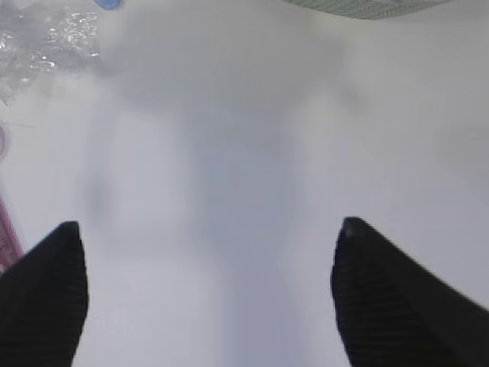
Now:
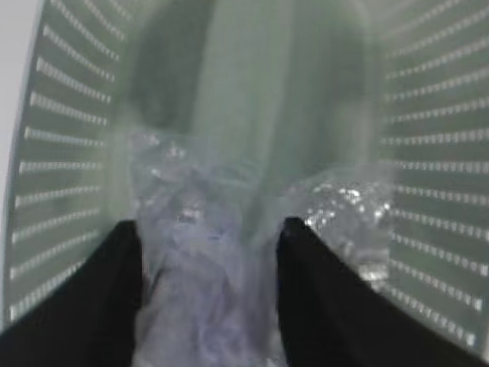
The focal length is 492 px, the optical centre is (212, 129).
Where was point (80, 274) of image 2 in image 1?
on the gripper
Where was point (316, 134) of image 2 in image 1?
out of view
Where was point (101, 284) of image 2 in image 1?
on the gripper
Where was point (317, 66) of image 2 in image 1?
out of view
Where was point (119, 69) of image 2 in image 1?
out of view
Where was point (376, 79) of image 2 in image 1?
out of view
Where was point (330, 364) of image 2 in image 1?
on the gripper
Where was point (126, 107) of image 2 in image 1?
out of view
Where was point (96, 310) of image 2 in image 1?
on the gripper
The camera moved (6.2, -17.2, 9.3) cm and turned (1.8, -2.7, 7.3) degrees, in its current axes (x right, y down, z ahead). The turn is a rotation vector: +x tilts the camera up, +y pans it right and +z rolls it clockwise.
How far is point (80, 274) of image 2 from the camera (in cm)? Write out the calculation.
Match in image 1: it moves with the camera, so can't triangulate
Depth by eye ≈ 9.0 cm
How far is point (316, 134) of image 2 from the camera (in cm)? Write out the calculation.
Match in image 1: out of view, so can't triangulate
Depth by eye ≈ 24.9 cm
